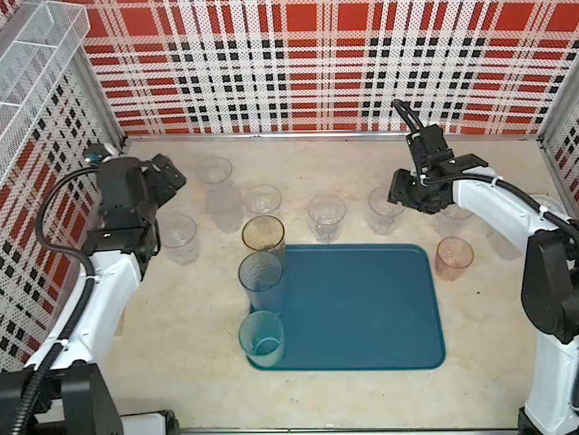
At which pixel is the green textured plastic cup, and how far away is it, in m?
(262, 336), 0.871 m
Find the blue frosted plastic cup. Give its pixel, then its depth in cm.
(261, 272), 89.3 cm
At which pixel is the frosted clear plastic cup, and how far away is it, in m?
(223, 202), 0.990 m
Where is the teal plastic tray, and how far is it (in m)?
(381, 309), 0.916 m
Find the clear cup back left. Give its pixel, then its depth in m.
(214, 171), 1.120 m
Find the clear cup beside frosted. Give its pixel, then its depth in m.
(259, 198), 1.069 m
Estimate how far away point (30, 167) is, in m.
0.907
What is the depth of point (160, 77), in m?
1.131
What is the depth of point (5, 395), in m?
0.404
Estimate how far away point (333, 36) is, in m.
1.052
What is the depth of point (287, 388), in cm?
83.8
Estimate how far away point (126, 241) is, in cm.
60.0
